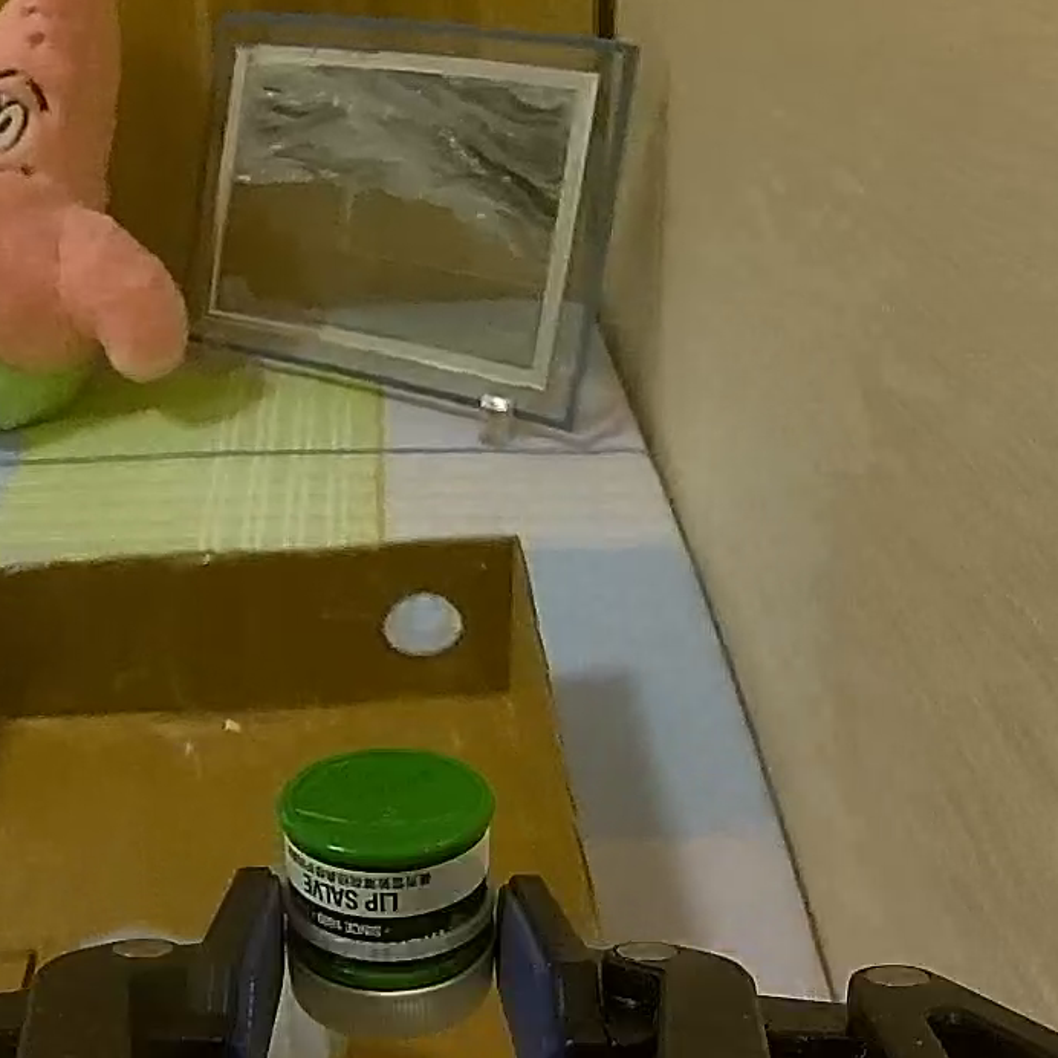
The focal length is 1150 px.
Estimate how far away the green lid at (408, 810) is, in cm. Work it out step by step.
Actual span: about 2.7 cm
Edge pixels: (277, 810), (493, 810)
Span in the image = 493 - 277 = 216 px
Distance from the camera = focal length * actual span / span in the image = 1150 * 2.7 / 216 = 14.4 cm
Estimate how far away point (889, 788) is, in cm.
26.8
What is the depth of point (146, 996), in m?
0.10
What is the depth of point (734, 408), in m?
0.40
